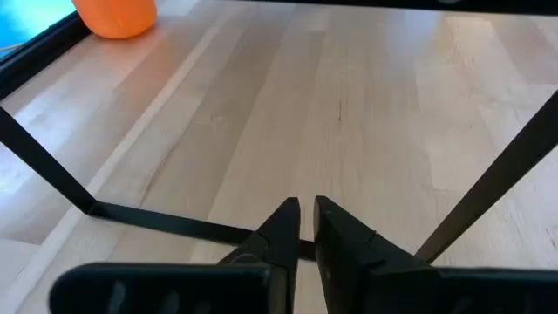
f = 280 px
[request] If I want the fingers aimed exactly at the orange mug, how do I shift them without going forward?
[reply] 201 millimetres left; 99 millimetres up
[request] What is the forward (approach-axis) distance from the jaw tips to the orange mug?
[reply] 262 millimetres
